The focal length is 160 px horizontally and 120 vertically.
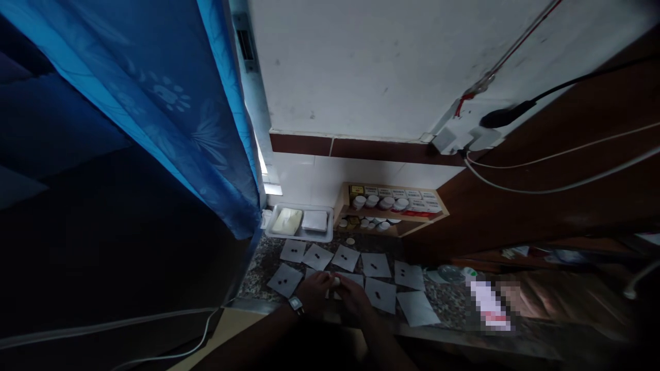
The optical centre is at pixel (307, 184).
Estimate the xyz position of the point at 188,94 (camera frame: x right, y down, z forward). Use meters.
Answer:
(-0.162, -0.164, 0.223)

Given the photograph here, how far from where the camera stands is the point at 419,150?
1.309 ft

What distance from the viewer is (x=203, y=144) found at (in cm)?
31.0

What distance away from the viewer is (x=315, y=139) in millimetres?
415

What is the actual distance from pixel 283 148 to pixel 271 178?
0.293 metres

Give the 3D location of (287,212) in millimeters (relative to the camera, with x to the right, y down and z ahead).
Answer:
(-85, 166, 715)

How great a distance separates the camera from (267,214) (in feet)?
2.402

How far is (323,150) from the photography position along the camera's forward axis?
439 mm

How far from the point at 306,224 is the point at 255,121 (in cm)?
54.5

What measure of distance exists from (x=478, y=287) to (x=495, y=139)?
627mm

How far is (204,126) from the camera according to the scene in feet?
0.899

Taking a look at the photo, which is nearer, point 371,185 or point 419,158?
point 419,158

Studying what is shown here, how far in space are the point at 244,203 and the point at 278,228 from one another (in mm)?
217

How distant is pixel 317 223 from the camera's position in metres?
0.707

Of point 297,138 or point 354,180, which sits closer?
point 297,138

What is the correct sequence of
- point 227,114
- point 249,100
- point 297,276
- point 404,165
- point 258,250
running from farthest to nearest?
1. point 258,250
2. point 297,276
3. point 404,165
4. point 249,100
5. point 227,114

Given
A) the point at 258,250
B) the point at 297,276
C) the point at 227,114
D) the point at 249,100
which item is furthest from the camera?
the point at 258,250

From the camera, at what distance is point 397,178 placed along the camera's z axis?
0.506 meters

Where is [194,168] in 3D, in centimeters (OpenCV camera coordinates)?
(-30.3, -5.7, 44.0)

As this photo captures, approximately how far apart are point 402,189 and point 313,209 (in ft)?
1.252

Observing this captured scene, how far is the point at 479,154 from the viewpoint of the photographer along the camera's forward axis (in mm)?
393

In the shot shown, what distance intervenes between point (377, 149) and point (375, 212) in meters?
0.286
